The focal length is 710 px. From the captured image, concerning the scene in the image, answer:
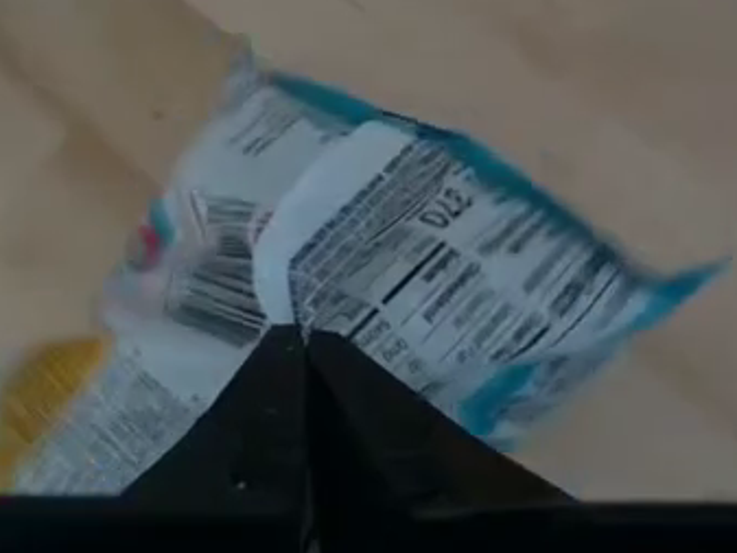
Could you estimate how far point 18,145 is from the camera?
0.675 feet

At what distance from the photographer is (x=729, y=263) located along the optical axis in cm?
20.1

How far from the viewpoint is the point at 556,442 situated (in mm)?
193

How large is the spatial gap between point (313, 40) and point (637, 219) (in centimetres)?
10.4

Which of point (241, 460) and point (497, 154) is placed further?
point (497, 154)

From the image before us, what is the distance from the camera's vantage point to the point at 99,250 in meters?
0.20

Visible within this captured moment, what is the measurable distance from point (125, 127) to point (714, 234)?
0.17 metres

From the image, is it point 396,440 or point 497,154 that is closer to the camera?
point 396,440

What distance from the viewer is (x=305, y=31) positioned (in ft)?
0.69

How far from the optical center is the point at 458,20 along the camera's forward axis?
0.21 meters

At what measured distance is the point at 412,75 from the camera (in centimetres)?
20.9

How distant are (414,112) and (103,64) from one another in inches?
3.84

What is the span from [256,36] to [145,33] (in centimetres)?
3.6

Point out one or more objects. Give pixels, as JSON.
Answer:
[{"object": "Maruchan noodle packet", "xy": [418, 256]}]

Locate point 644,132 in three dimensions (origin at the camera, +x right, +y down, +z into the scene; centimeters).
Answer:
(7.4, -4.0, 20.6)

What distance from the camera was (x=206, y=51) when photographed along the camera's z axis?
210 mm

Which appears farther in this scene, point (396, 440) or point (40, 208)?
point (40, 208)

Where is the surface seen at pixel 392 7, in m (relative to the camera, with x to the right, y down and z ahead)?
(0.007, -0.081, 0.213)
